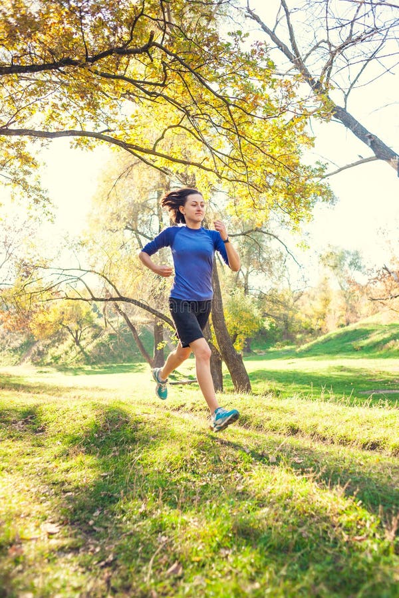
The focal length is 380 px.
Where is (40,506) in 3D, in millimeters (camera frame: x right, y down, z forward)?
(-1062, 1385, 2523)

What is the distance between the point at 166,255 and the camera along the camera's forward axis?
686 inches

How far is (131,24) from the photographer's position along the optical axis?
17.0 ft

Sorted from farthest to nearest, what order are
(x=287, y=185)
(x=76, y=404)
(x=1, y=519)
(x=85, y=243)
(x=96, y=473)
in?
(x=85, y=243) > (x=287, y=185) > (x=76, y=404) > (x=96, y=473) > (x=1, y=519)

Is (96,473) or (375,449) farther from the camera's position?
(375,449)

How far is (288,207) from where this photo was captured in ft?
22.9

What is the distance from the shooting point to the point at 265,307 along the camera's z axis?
29547 mm

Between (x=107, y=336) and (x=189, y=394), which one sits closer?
(x=189, y=394)

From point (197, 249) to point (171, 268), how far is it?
1.41ft

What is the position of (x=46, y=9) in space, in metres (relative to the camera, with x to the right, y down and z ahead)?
(-1.88, -3.55, 4.64)

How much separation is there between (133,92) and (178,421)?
18.3ft

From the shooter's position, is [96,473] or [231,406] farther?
[231,406]

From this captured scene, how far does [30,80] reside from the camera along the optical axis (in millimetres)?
6480

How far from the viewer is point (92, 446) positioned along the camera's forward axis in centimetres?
406

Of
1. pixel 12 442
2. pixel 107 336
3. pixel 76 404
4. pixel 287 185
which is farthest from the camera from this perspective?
pixel 107 336

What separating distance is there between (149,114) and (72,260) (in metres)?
6.30

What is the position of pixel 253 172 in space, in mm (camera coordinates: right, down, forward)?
(977, -2312, 6906)

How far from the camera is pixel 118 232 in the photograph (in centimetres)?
1719

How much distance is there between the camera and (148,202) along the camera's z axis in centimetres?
1870

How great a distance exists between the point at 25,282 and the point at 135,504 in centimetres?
1030

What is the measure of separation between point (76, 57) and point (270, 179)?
362cm

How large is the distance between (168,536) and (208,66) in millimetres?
5740

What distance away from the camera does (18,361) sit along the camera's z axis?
119 ft
